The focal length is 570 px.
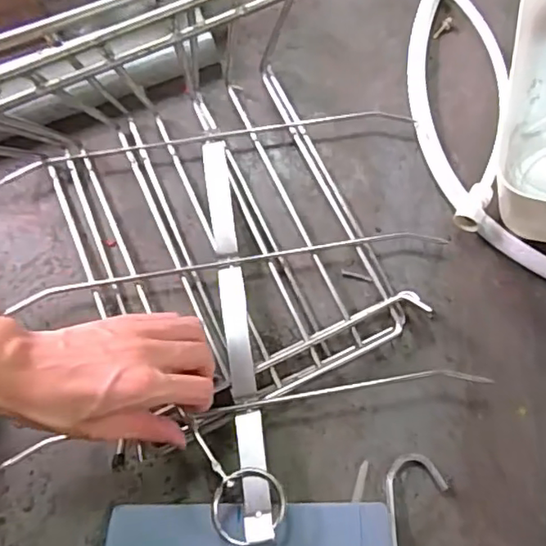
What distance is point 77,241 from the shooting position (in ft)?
1.846

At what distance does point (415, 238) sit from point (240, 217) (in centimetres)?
16.7

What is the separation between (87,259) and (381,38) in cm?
37.4

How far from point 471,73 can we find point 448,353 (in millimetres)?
293

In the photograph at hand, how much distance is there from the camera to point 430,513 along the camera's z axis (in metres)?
0.460

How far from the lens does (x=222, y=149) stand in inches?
22.21

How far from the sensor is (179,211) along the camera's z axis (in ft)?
1.837

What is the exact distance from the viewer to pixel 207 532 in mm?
462

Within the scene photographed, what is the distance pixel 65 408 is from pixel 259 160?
28.4cm

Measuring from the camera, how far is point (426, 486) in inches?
18.39

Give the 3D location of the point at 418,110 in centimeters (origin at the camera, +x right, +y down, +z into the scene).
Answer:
(14.8, -16.4, 56.1)

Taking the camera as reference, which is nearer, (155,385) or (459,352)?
(155,385)

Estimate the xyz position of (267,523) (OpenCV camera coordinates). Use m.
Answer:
(-0.002, 0.186, 0.434)

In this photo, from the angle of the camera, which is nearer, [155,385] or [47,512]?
[155,385]

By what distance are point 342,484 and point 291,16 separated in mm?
465

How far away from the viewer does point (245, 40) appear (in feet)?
1.984

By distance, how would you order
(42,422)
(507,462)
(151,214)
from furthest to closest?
(151,214) > (507,462) > (42,422)

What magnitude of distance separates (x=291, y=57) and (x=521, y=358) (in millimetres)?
377

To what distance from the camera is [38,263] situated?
557mm

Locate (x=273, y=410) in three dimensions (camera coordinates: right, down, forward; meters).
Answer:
(0.002, 0.117, 0.495)

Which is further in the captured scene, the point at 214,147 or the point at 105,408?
the point at 214,147

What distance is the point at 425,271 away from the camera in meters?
0.517

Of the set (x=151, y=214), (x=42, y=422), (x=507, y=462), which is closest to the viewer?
(x=42, y=422)
